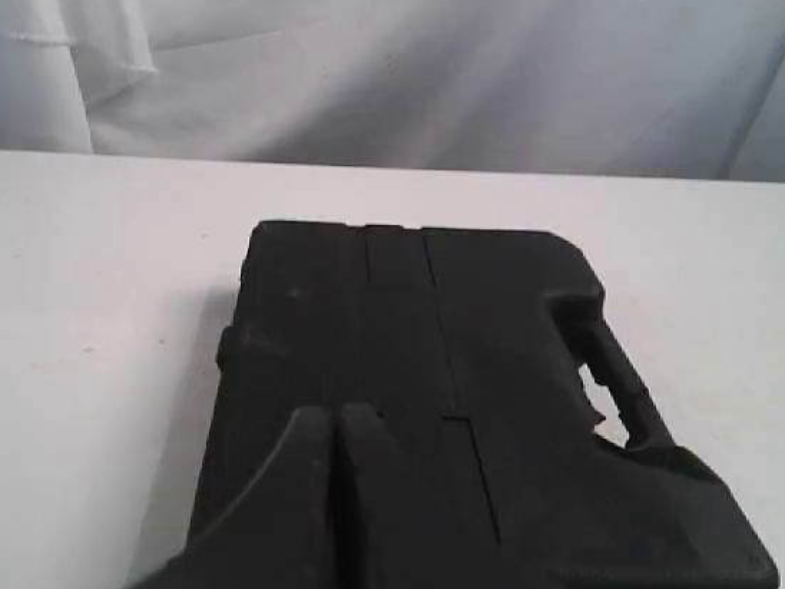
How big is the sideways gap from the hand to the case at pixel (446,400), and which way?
Right by 5.0 centimetres.

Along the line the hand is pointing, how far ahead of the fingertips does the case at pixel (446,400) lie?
Approximately 17.4 centimetres.

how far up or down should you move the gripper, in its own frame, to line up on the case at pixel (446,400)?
Down by 8.0 centimetres.

